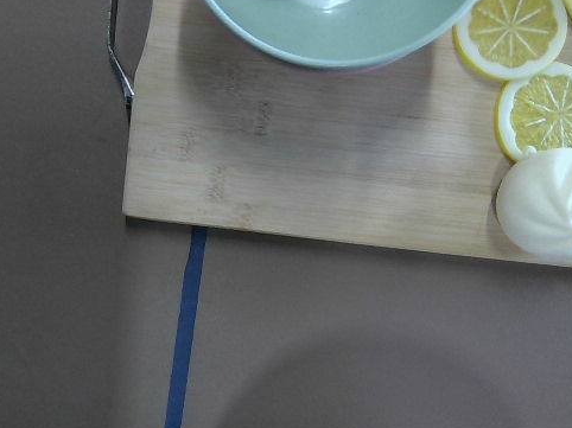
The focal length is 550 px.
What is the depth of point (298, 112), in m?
0.299
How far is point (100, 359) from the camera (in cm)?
32.0
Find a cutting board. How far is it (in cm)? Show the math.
Pixel: (383, 155)
Edges: (141, 63), (493, 105)
Size in the image = sqrt((493 - 141)^2 + (105 - 63)^2) = 354 px
True size: about 19.3 cm
Distance = focal length * true size / size in the image = 550 * 19.3 / 354 = 30.0 cm
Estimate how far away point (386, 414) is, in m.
0.321
